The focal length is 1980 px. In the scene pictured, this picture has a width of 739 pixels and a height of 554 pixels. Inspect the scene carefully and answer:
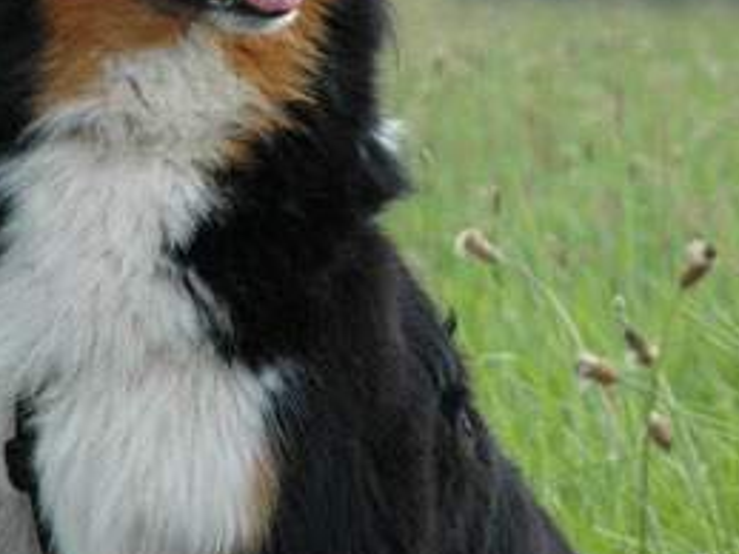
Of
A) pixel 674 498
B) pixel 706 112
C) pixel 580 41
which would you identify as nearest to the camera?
pixel 674 498

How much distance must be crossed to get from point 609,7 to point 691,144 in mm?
8266

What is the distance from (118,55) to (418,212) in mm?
3992

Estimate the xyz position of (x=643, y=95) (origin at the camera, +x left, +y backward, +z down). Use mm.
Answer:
(-1270, -9411, -847)

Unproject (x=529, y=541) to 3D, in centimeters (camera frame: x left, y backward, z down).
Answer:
(-27, -341, 44)

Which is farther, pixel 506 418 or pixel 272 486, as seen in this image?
pixel 506 418

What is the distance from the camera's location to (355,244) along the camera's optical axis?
123 inches

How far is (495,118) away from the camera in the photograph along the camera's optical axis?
9681 mm

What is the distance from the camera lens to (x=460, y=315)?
213 inches

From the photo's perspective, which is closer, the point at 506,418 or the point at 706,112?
the point at 506,418

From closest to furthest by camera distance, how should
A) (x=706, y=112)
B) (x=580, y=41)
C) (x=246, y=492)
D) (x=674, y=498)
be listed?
1. (x=246, y=492)
2. (x=674, y=498)
3. (x=706, y=112)
4. (x=580, y=41)

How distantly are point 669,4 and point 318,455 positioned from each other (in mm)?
12924

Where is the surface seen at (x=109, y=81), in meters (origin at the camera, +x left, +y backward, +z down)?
(0.42, -3.16, -0.31)

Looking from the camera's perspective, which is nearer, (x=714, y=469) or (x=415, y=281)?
(x=415, y=281)

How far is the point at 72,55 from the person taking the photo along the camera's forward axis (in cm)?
318

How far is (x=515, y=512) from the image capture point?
3.41 meters

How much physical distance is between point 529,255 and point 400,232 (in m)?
1.03

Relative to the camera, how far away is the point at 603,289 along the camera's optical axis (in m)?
5.48

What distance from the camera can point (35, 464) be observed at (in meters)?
3.03

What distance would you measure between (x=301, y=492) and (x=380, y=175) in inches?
22.3

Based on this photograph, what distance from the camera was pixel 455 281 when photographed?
5909 millimetres

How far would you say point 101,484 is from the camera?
299 centimetres

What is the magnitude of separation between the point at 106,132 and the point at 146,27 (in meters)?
0.19
